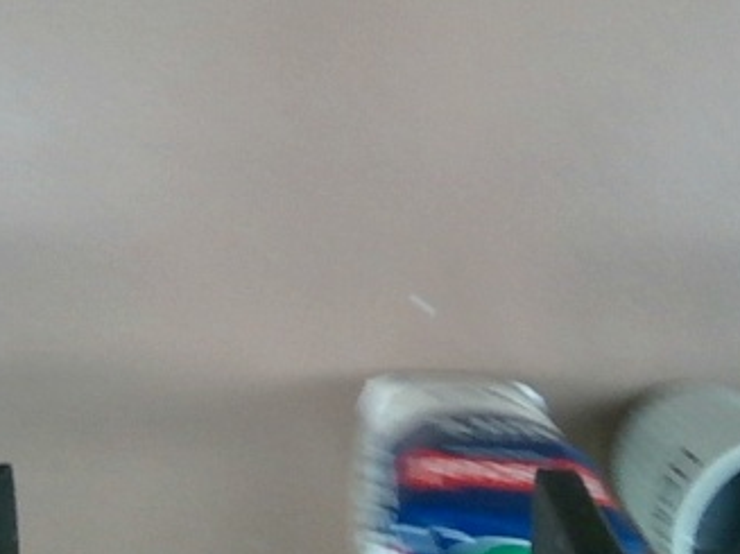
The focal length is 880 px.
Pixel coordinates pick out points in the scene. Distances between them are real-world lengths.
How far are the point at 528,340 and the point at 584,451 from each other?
0.057m

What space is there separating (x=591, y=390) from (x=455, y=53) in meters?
0.167

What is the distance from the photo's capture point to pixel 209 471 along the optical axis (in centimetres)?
42.2

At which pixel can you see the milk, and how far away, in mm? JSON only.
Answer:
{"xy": [469, 530], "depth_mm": 261}

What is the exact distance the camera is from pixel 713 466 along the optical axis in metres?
0.324

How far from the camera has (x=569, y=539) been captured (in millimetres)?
132

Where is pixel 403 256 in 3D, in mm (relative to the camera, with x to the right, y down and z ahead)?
(15, -10, 410)

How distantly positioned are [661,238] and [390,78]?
0.144 m

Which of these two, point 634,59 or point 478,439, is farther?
point 634,59

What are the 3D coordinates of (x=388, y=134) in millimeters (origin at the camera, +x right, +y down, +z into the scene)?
(8, -66, 404)

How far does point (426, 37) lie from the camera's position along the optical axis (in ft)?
1.308

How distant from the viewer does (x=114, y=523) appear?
1.396 ft

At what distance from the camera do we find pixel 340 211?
40.8 cm

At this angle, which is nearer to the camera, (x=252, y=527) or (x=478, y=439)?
(x=478, y=439)

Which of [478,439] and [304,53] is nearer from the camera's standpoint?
[478,439]

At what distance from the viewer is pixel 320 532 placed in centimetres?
42.5

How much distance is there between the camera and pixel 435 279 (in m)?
0.411

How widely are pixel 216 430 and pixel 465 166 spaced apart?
17.0 centimetres
